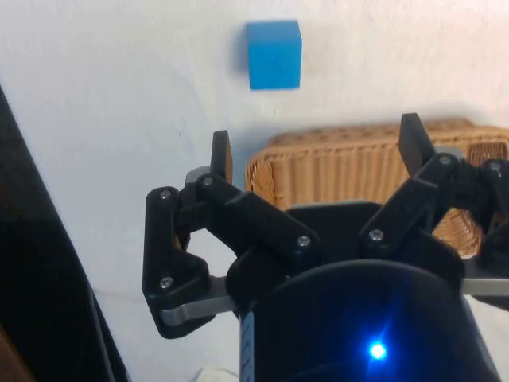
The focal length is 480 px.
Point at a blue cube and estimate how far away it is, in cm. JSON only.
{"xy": [274, 41], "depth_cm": 44.8}
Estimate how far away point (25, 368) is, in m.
0.926
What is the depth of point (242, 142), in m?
0.572
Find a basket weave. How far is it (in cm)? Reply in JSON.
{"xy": [329, 165], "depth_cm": 57.9}
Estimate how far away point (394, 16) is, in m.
0.483
